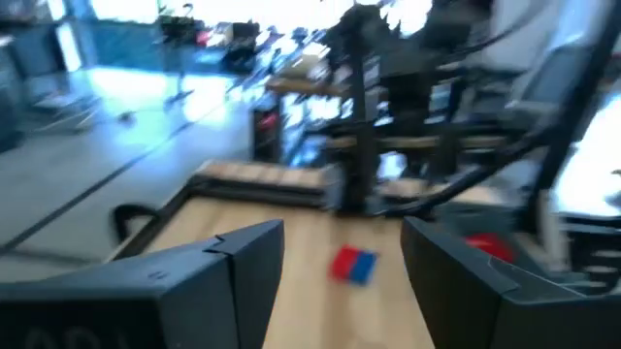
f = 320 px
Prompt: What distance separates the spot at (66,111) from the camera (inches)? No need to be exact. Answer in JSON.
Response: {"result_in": 133}

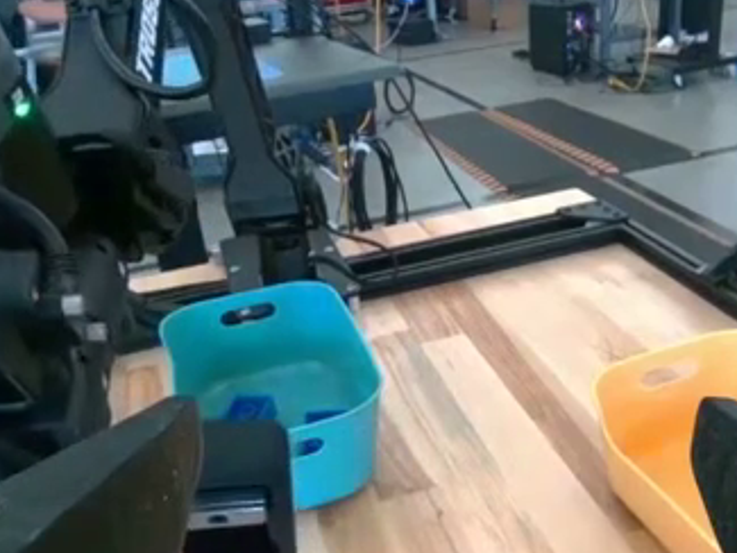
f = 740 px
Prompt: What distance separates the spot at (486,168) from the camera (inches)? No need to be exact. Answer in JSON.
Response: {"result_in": 141}

